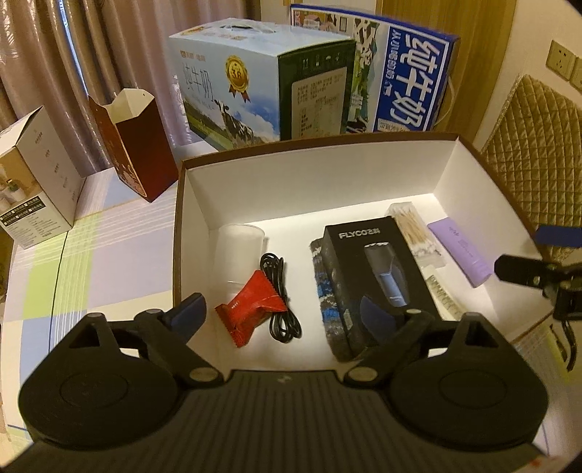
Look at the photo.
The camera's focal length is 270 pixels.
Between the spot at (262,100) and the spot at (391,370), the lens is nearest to the spot at (391,370).
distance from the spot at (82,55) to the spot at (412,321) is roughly one hundred thirty-one centimetres
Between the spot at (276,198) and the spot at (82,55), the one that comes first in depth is the spot at (276,198).
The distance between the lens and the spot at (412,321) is nine centimetres.
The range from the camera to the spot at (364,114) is forty-two centimetres.
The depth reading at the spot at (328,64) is twenty-six centimetres.
